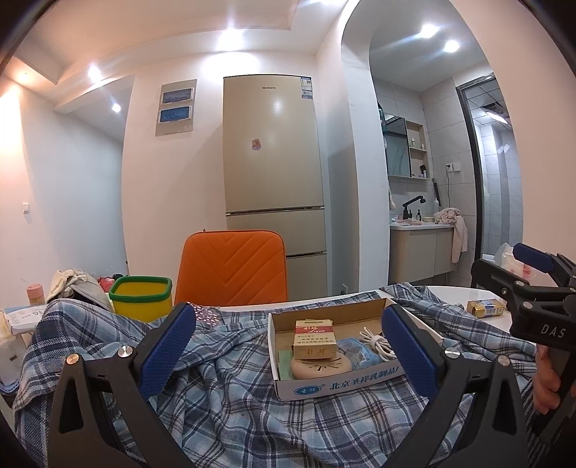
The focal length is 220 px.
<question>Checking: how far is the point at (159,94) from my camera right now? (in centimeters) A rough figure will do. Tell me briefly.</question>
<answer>From the lens, the point at (159,94) is about 133 cm away.</answer>
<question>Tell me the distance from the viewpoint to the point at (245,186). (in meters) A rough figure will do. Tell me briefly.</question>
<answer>The point at (245,186) appears at a camera distance of 1.09 m.</answer>
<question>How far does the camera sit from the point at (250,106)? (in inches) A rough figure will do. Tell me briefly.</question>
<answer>From the lens, the point at (250,106) is about 41 in away.</answer>
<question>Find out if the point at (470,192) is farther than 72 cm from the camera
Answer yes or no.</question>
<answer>Yes.</answer>
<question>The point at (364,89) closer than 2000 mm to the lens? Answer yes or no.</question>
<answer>Yes.</answer>
